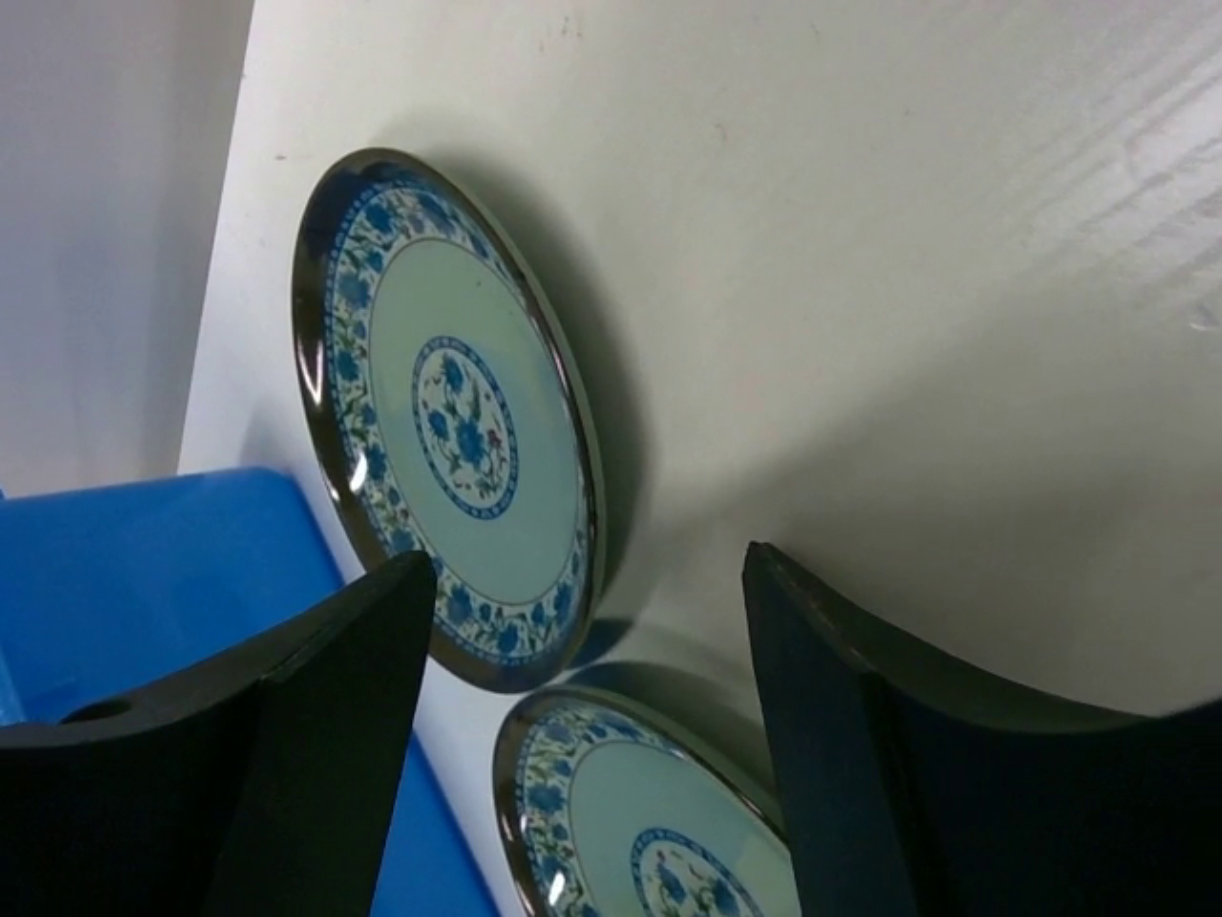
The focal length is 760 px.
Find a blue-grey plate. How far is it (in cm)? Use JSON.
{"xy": [447, 409], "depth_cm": 21.8}
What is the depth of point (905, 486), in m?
0.124
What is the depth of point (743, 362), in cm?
14.2
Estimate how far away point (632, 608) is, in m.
0.188
